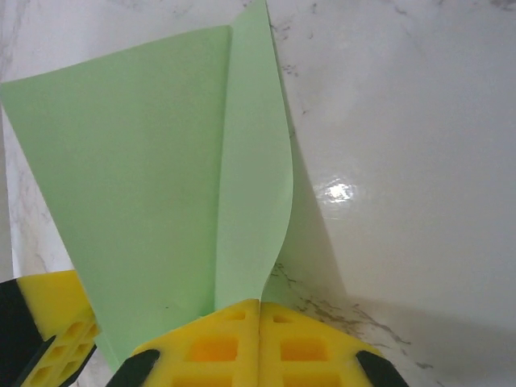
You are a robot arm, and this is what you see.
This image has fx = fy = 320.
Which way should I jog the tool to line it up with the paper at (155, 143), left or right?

Should be left.

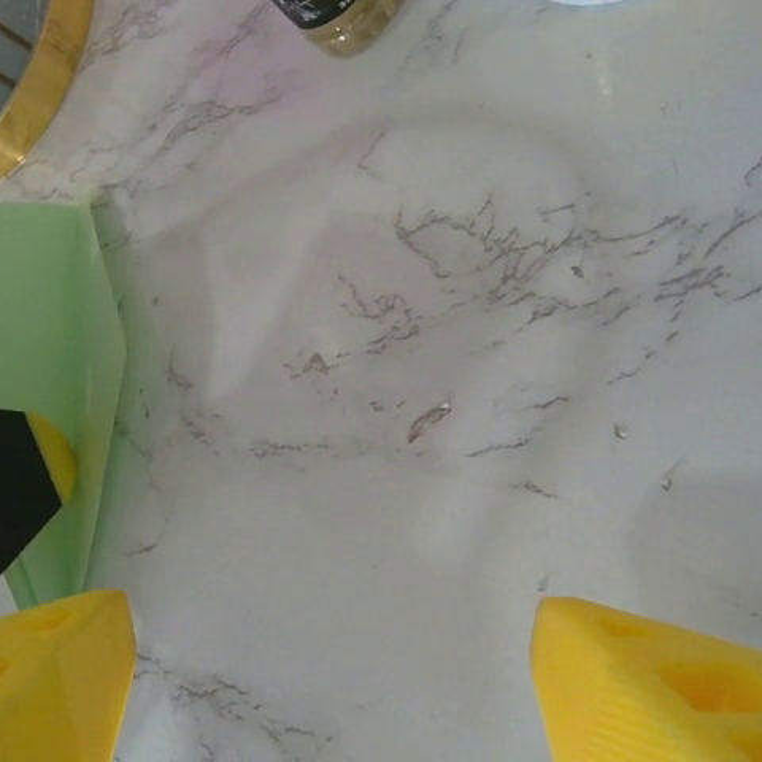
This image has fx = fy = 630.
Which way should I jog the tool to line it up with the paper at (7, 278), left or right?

Should be left.

